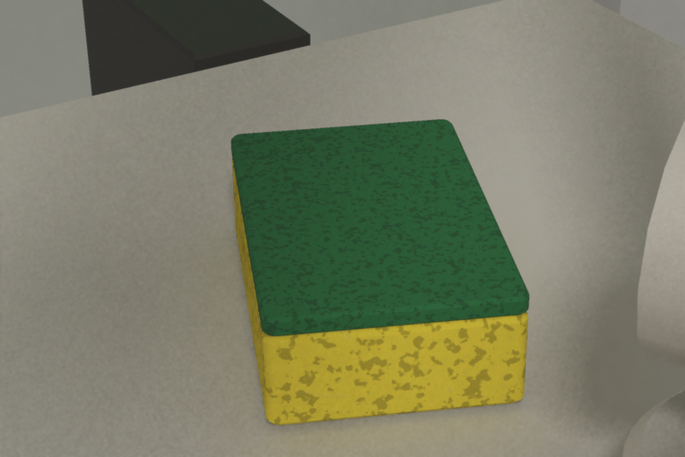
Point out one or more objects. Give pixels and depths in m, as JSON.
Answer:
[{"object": "sponge", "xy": [374, 273], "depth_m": 0.442}]

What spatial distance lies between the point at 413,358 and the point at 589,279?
9.6 centimetres

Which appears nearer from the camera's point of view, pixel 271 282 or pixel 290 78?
pixel 271 282

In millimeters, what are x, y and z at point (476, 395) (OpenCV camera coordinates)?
(38, 47, 444)

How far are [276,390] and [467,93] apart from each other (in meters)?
0.23

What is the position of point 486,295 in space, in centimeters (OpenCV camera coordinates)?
(4.0, 1.8, 43.2)

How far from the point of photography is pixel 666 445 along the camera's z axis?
0.38m

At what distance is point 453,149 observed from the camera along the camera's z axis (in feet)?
1.67

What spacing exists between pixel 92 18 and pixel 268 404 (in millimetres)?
1367

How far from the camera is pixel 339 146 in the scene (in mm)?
511

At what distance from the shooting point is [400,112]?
0.62 meters

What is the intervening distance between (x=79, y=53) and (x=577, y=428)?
2.14 meters

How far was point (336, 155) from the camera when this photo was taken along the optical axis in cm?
50.6

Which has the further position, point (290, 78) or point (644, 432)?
point (290, 78)

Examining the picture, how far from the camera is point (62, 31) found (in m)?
2.57

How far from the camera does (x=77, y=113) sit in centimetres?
61.9

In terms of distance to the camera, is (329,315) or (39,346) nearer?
(329,315)

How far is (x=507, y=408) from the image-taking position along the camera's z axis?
44.8cm
